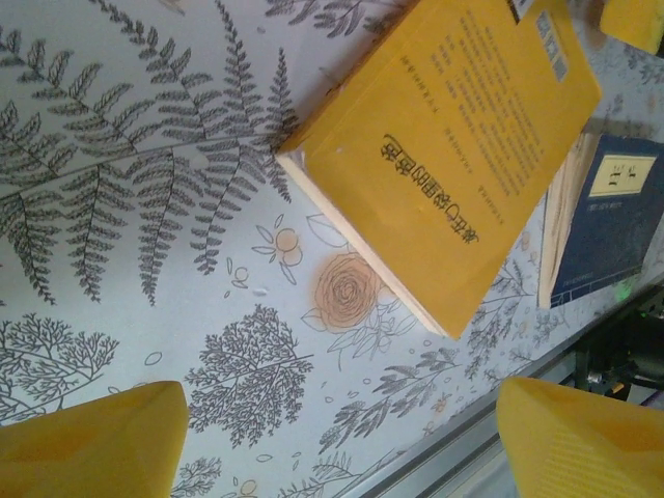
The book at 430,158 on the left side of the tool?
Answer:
no
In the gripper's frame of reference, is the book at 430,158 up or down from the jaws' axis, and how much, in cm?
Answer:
2.6 up
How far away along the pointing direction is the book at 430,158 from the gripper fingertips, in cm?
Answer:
12.8
